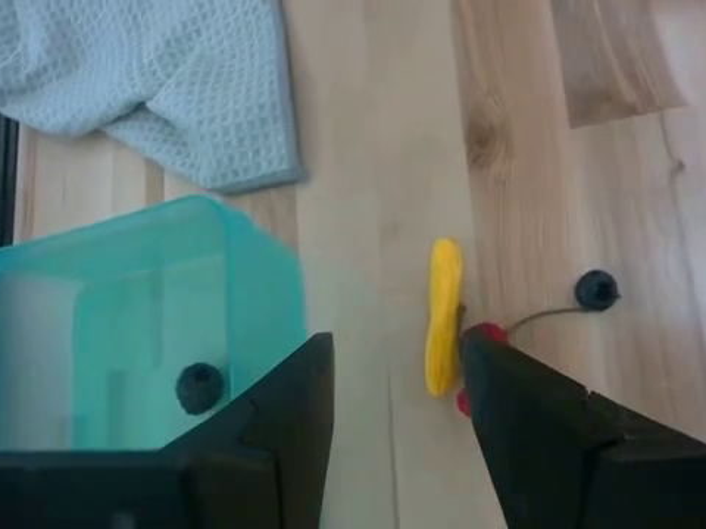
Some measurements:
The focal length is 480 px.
For the spot at [655, 137] and the dark berry at [197, 385], which is farther from the camera?
dark berry at [197, 385]

how far away is the yellow banana at [443, 318] from the camera in this shot
[millimetres] No need to be exact.
198

Now determine: the spot at [386, 504] or the spot at [180, 454], which is farther from the camera?
spot at [386, 504]

Of the two, the spot at [597, 410] and the spot at [219, 199], which is closest to the camera?
spot at [597, 410]

